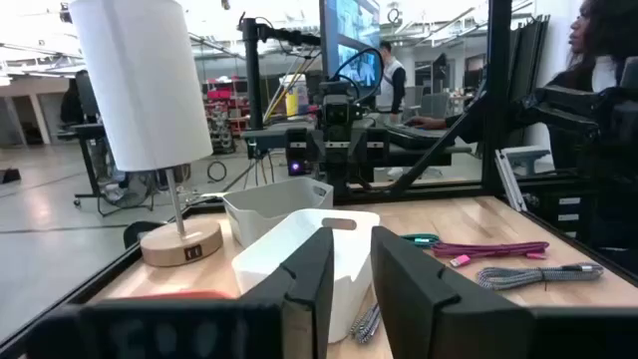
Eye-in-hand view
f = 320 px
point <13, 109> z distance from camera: 4.84m
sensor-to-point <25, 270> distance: 2.22m
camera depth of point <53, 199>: 3.65m
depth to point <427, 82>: 4.56m
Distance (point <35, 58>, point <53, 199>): 2.59m
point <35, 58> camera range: 4.74m
